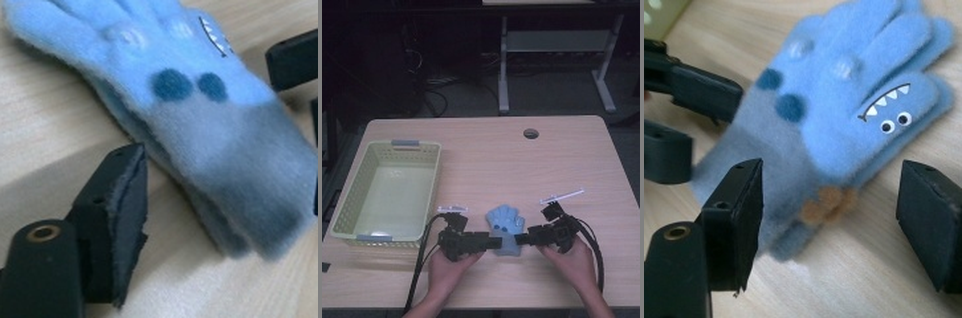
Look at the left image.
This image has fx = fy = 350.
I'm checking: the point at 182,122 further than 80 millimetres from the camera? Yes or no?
Yes
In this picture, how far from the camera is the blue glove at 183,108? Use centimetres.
11.7 centimetres
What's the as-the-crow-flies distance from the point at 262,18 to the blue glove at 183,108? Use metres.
0.145 metres
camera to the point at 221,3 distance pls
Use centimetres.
20.0 centimetres
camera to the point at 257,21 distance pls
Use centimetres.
21.8 centimetres
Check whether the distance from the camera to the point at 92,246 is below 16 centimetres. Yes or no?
Yes
